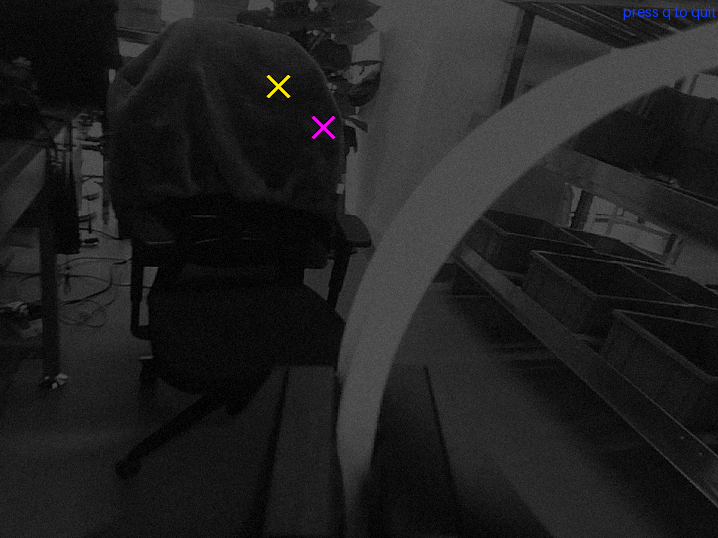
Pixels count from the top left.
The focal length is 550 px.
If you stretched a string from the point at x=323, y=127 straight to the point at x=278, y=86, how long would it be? Approx. 16 cm
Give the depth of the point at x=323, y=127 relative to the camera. Approx. 161 cm
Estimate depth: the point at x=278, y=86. Approx. 155 cm
